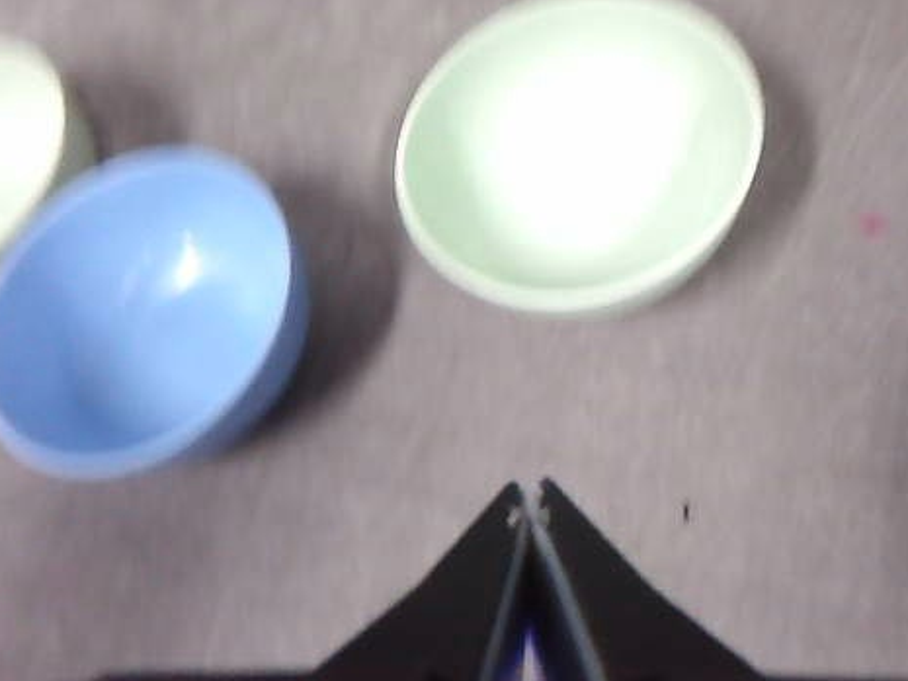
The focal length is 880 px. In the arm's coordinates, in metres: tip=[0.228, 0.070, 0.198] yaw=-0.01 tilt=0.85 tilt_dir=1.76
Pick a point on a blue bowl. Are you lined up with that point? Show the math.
Blue bowl: at (135, 309)
Going straight down, the gripper lands at: (644, 652)
Gap right in the image ≈ -0.224 m
Gap up in the image ≈ 0.151 m
Image right, in the arm's axes = (cos(yaw), sin(yaw)) = (cos(-0.01), sin(-0.01)) = (1.000, -0.010)
Image up, in the arm's axes = (-sin(yaw), cos(yaw)) = (0.010, 1.000)
Move = gap right * image right + gap up * image up = -0.224 * (1.000, -0.010) + 0.151 * (0.010, 1.000) = (-0.222, 0.153) m
New position = tip + move = (0.228, 0.070) + (-0.222, 0.153) = (0.006, 0.223) m
Length of the move = sqrt((-0.222)^2 + 0.153^2) = 0.270 m
Lined up (within 0.02 m)? 0.270 >= 0.02, so no
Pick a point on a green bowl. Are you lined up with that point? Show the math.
Green bowl: at (578, 143)
Going straight down, the gripper lands at: (644, 652)
Gap right in the image ≈ -0.017 m
Gap up in the image ≈ 0.207 m
Image right, in the arm's axes = (cos(yaw), sin(yaw)) = (cos(-0.01), sin(-0.01)) = (1.000, -0.010)
Image up, in the arm's axes = (-sin(yaw), cos(yaw)) = (0.010, 1.000)
Move = gap right * image right + gap up * image up = -0.017 * (1.000, -0.010) + 0.207 * (0.010, 1.000) = (-0.015, 0.207) m
New position = tip + move = (0.228, 0.070) + (-0.015, 0.207) = (0.213, 0.277) m
Length of the move = sqrt((-0.015)^2 + 0.207^2) = 0.208 m
Lined up (within 0.02 m)? 0.208 >= 0.02, so no
